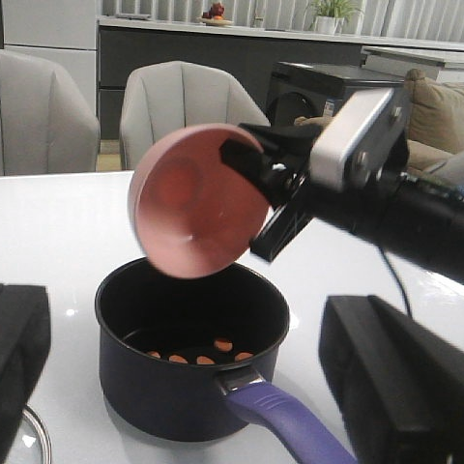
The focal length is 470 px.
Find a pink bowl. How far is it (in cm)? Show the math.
Pixel: (197, 213)
Opposite edges: (189, 127), (206, 275)
Size in the image = √((206 − 189)² + (275 − 127)²) = 149 px
Actual size ≈ 12.5 cm
Distance from the camera = focal length × actual size / size in the image = 470 × 12.5 / 149 = 39.4 cm
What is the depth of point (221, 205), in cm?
43.2
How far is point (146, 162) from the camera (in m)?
0.366
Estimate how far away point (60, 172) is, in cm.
130.9
